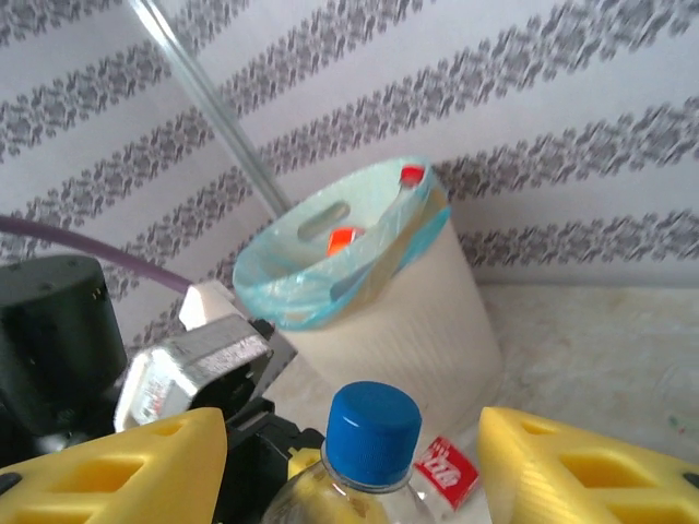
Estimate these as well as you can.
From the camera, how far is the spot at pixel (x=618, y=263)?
I'd say 23.1 in.
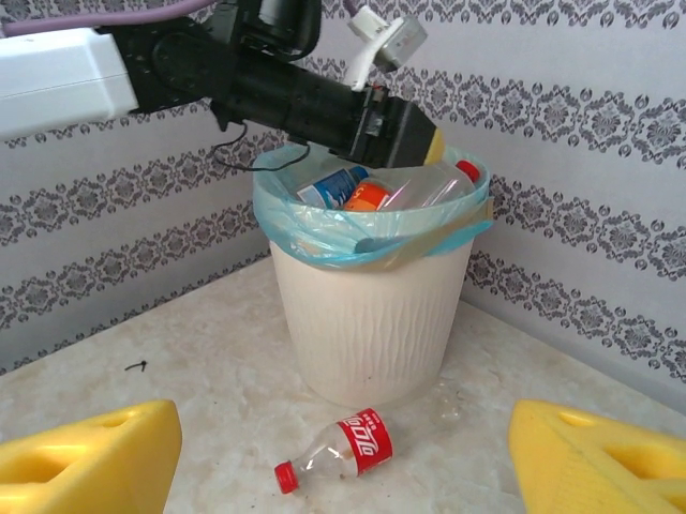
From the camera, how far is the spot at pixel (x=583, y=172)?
I'd say 21.3 in.
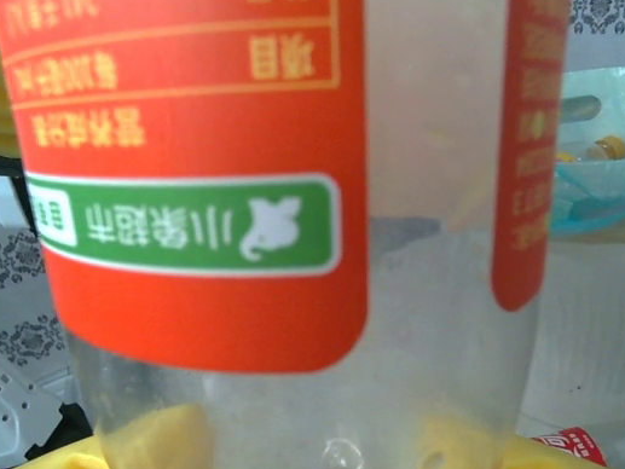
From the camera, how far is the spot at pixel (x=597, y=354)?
I'd say 16.0 in.
